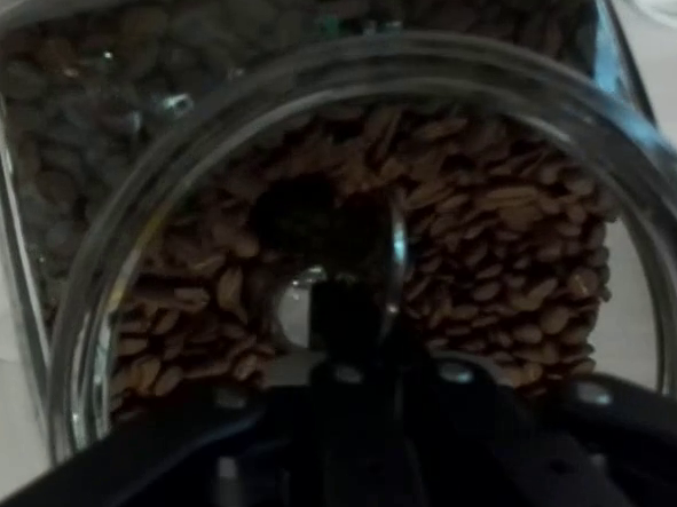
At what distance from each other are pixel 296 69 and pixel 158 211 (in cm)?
3.4

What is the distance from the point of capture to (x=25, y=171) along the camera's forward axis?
6.30 inches

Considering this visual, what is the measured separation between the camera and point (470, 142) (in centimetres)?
18.1

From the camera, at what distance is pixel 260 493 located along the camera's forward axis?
0.124 m

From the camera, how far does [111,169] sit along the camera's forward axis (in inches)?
6.17

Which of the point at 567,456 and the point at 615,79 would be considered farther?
the point at 615,79

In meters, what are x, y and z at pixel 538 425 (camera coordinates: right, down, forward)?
(0.025, 0.022, 0.114)

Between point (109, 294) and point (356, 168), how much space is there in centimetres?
6.2

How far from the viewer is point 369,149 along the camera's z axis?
0.176 metres

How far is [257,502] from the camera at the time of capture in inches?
4.87

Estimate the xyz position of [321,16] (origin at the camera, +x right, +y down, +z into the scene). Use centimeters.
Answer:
(-0.4, -4.8, 17.0)

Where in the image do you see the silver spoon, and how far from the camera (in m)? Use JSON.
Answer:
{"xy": [297, 308], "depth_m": 0.178}

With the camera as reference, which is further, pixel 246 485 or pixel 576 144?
pixel 576 144

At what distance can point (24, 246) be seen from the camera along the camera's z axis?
0.159 metres

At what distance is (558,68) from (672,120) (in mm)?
249

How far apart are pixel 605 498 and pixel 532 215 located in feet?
0.397

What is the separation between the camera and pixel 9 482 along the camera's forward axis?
0.332 m

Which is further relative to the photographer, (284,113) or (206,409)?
(284,113)
